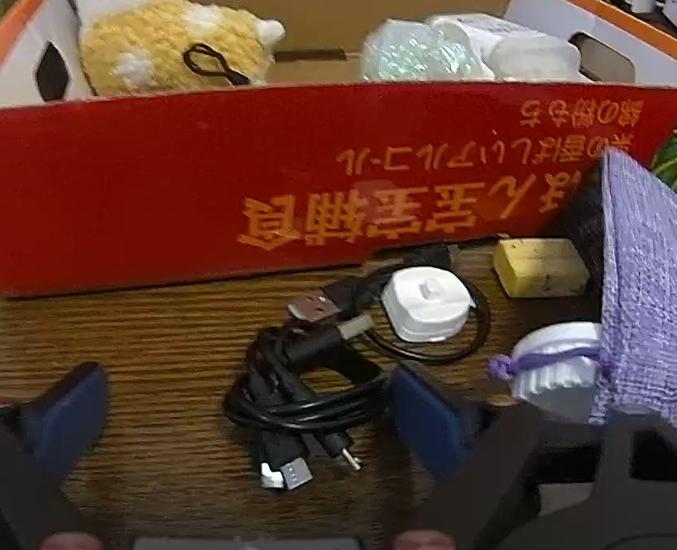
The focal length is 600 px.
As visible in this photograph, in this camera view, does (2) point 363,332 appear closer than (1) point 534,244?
Yes

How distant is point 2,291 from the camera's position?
18.4cm

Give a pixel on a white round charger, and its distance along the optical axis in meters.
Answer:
[425,305], 0.193 meters

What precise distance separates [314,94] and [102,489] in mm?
122

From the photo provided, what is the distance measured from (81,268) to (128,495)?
0.080 meters

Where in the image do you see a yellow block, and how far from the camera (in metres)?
[538,269], 0.207 metres

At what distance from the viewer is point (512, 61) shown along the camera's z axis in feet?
1.028

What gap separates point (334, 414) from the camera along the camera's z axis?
0.483ft

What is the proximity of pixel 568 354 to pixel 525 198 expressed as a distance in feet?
0.283

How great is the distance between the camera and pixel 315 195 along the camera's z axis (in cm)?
19.0

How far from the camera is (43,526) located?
2.43 inches

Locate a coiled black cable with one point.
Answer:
(304,386)

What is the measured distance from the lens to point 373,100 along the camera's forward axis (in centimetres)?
17.3

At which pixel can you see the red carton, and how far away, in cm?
(255, 184), 18.1 cm

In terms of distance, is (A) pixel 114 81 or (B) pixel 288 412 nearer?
(B) pixel 288 412

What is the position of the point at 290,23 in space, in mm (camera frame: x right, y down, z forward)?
(-29, -165, 373)

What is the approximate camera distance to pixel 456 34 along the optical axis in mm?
269

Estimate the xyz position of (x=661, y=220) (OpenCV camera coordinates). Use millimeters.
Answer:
(106, -15, 176)

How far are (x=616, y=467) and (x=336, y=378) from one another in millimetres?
99

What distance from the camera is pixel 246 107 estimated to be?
162 millimetres

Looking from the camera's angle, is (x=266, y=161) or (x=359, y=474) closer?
(x=359, y=474)
